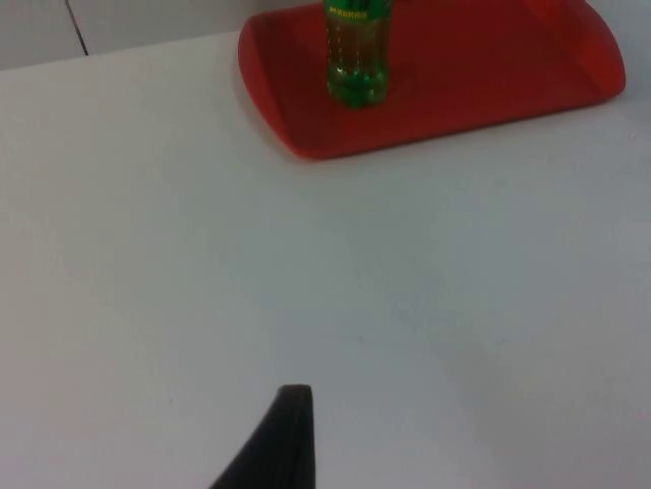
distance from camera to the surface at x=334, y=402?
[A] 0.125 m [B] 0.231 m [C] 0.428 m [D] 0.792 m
[C]

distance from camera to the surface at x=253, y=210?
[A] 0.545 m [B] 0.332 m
[A]

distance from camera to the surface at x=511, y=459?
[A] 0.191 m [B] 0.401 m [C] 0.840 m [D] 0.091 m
[B]

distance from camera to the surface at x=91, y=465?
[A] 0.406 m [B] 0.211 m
[A]

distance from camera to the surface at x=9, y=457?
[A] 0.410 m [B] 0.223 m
[A]

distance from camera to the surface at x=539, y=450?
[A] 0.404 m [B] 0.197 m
[A]

